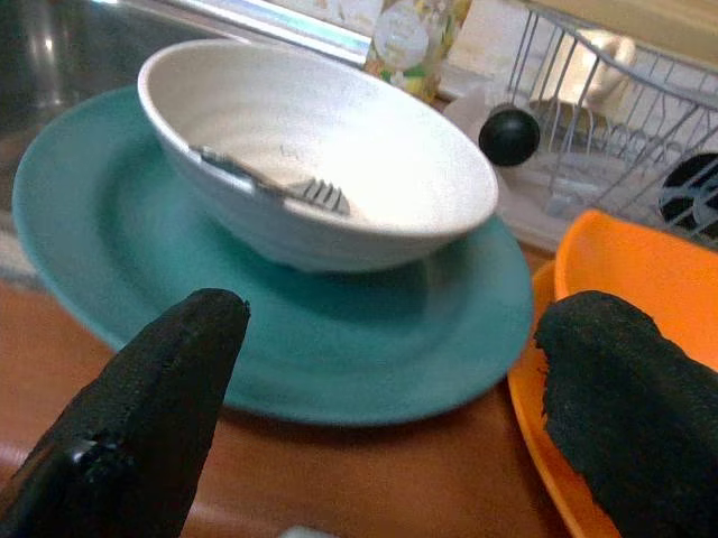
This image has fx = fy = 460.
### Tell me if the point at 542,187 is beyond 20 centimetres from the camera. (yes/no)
yes

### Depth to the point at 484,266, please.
23.3 centimetres

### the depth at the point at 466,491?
16.5 centimetres

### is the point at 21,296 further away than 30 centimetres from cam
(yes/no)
no

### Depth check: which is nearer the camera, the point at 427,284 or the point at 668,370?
the point at 668,370

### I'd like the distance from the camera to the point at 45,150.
18.4 centimetres

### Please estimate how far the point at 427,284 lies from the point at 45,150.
17.9 centimetres

